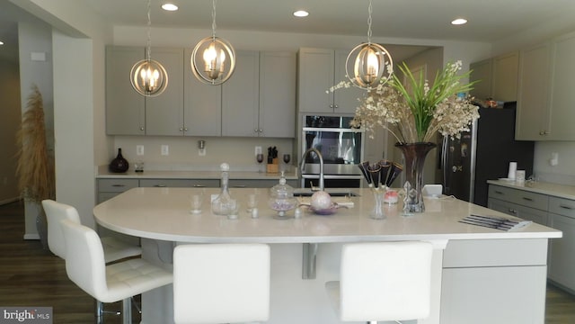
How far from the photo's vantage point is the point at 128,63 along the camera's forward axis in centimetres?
463

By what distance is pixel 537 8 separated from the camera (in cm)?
386

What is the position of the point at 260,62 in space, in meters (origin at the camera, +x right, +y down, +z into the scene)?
(-0.32, -1.17, 4.77)

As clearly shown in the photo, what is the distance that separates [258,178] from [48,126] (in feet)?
8.54

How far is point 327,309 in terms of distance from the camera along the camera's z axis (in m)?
2.26

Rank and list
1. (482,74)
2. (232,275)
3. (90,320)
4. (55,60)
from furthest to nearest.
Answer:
(482,74) > (55,60) > (90,320) > (232,275)

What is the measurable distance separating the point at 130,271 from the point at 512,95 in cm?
423

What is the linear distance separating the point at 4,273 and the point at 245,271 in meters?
3.23

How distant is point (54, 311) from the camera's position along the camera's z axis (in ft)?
9.50

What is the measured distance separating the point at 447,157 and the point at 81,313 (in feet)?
12.9

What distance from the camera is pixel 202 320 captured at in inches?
63.4

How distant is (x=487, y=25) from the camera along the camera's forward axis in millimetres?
4457

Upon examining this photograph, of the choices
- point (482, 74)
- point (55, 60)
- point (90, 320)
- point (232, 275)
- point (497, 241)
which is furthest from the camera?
point (482, 74)

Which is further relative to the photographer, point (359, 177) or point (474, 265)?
point (359, 177)

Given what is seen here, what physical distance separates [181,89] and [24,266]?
2391 mm

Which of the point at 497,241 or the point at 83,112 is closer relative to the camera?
the point at 497,241

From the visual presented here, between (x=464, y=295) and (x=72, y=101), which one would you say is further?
(x=72, y=101)

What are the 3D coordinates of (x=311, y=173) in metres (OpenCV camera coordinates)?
(0.27, 0.13, 4.66)

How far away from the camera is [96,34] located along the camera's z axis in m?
4.29

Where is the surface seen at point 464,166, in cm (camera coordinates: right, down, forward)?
(191, 4, 439)

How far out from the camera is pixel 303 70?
4.64 m

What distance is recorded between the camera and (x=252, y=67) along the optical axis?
477 cm

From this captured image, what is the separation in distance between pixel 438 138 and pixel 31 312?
4.43 metres
